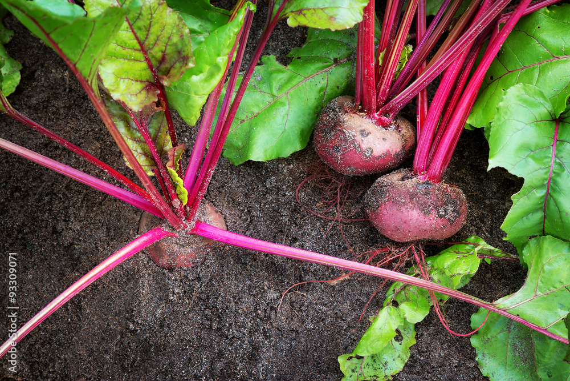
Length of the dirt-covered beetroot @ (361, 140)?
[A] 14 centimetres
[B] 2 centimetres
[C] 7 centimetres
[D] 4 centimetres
C
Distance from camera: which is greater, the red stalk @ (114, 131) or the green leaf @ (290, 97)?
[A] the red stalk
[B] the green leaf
B
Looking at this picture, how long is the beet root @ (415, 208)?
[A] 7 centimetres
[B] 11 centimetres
A
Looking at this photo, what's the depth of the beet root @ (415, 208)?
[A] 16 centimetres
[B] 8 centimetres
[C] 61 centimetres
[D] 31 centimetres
D
